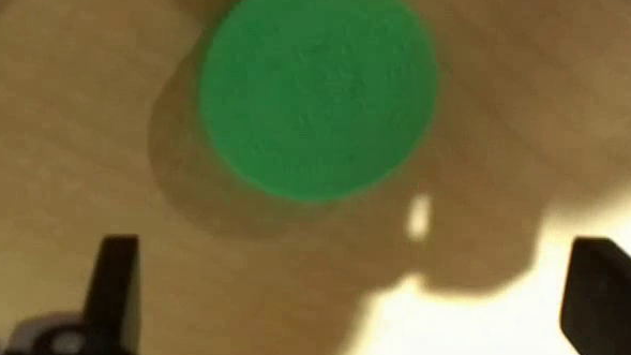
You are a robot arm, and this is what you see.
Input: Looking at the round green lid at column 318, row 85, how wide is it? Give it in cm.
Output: 6cm
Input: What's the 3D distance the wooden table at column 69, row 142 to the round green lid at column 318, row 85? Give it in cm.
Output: 7cm
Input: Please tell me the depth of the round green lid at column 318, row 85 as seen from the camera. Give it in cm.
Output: 20cm
